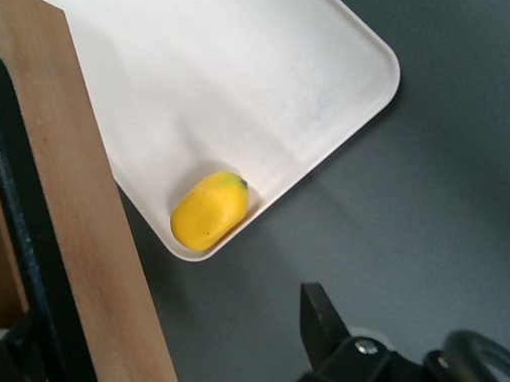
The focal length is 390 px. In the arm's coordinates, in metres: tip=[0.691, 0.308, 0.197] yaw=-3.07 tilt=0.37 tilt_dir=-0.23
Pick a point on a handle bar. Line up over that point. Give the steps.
Handle bar: at (11, 187)
Spot straight below the gripper: (279, 209)
Gap right in the picture ≈ -0.032 m
Gap up in the picture ≈ 0.046 m
Picture right, in the arm's axes = (cos(yaw), sin(yaw)) = (cos(-3.07), sin(-3.07)) = (-0.997, -0.072)
Picture up, in the arm's axes = (-sin(yaw), cos(yaw)) = (0.072, -0.997)
Move = gap right · picture right + gap up · picture up = -0.032 · (-0.997, -0.072) + 0.046 · (0.072, -0.997) = (0.035, -0.044) m
New position = tip + move = (0.691, 0.308) + (0.035, -0.044) = (0.726, 0.264) m
Length of the move = √(0.035² + (-0.044)²) = 0.056 m
Lined up already (within 0.02 m)? 0.056 ≥ 0.02, so no
